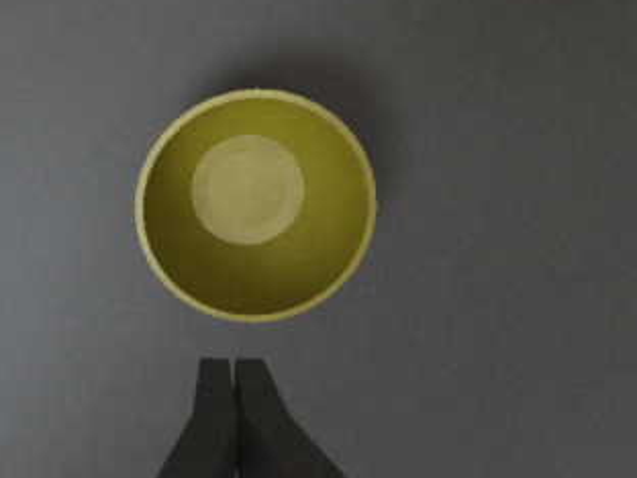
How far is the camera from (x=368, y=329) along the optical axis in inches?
13.48

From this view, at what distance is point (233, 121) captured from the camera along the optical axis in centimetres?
28.9

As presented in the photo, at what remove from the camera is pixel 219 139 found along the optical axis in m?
0.296

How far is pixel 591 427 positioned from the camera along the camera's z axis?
1.247 ft

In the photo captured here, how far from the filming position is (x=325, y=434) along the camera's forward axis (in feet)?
1.167

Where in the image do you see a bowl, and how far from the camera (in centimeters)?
[256, 205], 30.9 centimeters

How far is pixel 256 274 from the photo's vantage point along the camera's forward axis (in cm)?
30.7
